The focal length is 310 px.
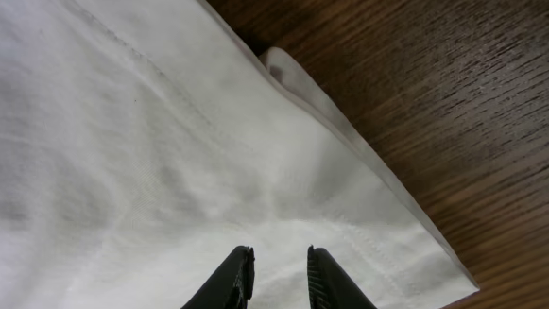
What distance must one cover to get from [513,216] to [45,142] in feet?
0.59

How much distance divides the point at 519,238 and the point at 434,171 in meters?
0.06

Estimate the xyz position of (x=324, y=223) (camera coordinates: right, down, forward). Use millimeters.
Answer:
(19, 27, 119)

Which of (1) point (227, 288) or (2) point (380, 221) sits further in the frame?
(2) point (380, 221)

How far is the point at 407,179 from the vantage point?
0.373 feet

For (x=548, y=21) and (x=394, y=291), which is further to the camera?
(x=394, y=291)

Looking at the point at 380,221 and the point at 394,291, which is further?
the point at 394,291

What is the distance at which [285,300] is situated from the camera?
0.470 ft

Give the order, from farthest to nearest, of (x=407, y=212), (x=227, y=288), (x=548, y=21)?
(x=407, y=212)
(x=548, y=21)
(x=227, y=288)

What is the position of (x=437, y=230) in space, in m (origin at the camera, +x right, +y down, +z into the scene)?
(0.066, 0.031, 0.124)

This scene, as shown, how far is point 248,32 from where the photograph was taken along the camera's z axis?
88 millimetres

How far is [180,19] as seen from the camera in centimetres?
8.3

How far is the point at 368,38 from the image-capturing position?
89 millimetres

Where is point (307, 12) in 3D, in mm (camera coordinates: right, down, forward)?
(9, -40, 86)

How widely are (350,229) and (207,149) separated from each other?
0.06 metres

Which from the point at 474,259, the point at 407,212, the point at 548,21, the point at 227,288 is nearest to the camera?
the point at 227,288

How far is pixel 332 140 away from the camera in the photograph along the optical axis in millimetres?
99

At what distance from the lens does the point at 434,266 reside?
0.13 m

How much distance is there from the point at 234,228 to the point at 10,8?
9.7 centimetres

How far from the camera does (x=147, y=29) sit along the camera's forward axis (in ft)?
0.28

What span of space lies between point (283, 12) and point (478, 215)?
0.11m

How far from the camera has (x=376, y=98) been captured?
0.10 meters

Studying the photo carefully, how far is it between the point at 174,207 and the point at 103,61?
0.06m
